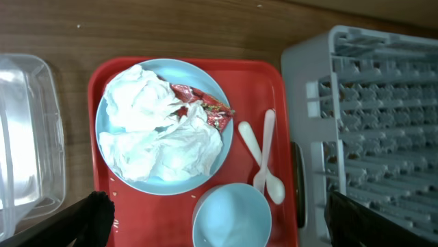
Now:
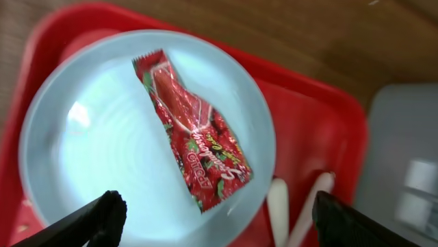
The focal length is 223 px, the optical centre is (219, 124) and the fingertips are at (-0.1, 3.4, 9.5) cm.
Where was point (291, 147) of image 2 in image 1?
[243, 102]
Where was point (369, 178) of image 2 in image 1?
[292, 103]
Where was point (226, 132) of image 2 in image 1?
[204, 95]
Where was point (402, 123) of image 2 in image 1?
[297, 66]
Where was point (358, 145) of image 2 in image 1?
[280, 87]
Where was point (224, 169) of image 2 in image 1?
[214, 114]
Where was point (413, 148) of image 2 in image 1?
[305, 77]
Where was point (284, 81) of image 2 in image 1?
[225, 66]
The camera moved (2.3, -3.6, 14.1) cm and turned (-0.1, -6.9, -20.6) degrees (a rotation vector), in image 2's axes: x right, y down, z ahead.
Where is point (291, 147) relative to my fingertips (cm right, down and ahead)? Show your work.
Same point in image 1: (243, 102)
Lens distortion: small
With the camera's turn undone = (243, 102) rotated by (0.1, 6.9, 20.6) degrees = (277, 116)
Parallax in y = 116 - 147 = -31 px
Pixels from centre = 116 - 124 = -8 px
Depth = (focal length × move down - pixels from centre × move ahead) / parallax = (223 × (-3.6) - (-8) × 14.1) / (-31) = (-802.8 - (-112.8)) / (-31) = -690 / (-31) = 22.3 cm
Right of the camera = (x - centre x) × depth / focal length = (291 - 219) × 22.3 / 223 = 7.2 cm
Down from the camera = (y - centre y) × depth / focal length = (147 - 124) × 22.3 / 223 = 2.3 cm
From the fingertips = (right, down, depth) - fingertips = (7.2, 2.3, 22.3) - (-0.1, 3.4, 9.5) = (7.3, -1.1, 12.8) cm
Would the fingertips close on that exact spot? no
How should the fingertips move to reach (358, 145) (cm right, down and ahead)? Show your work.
Same point in image 1: (280, 87)
Lens distortion: small
With the camera's turn undone = (280, 87) rotated by (0.1, 6.9, 20.6) degrees = (319, 115)
Parallax in x = 319 - 358 = -39 px
Pixels from centre = 319 - 219 = 100 px
Depth = (focal length × move right - pixels from centre × move ahead) / parallax = (223 × 2.3 - 100 × 14.1) / (-39) = (512.9 - 1410) / (-39) = -897.1 / (-39) = 23.0 cm
Right of the camera ≈ 14.6 cm
Down from the camera ≈ 2.2 cm
From the fingertips = (right, down, depth) - fingertips = (14.6, 2.2, 23.0) - (-0.1, 3.4, 9.5) = (14.7, -1.2, 13.5) cm
Would the fingertips close on that exact spot? no
